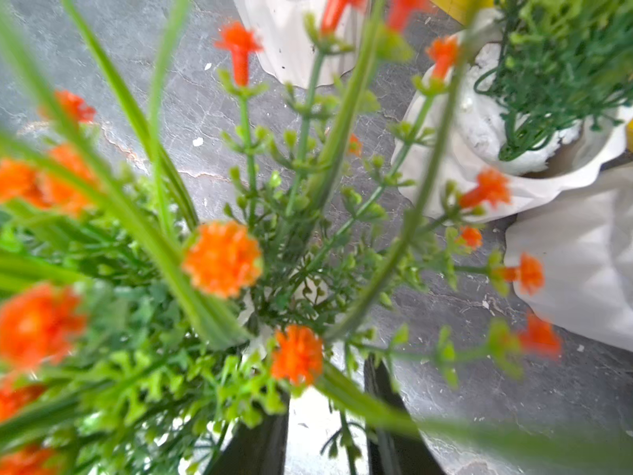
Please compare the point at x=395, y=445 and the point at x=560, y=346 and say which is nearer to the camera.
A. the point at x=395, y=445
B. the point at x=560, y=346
A
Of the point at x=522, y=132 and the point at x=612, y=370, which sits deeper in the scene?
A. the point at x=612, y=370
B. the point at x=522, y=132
A
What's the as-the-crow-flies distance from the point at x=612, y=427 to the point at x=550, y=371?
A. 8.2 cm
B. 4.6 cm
B
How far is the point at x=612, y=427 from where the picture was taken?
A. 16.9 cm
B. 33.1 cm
A
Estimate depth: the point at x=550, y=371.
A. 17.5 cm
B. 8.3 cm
A
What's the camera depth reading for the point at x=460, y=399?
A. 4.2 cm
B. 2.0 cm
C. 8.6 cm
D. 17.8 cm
D
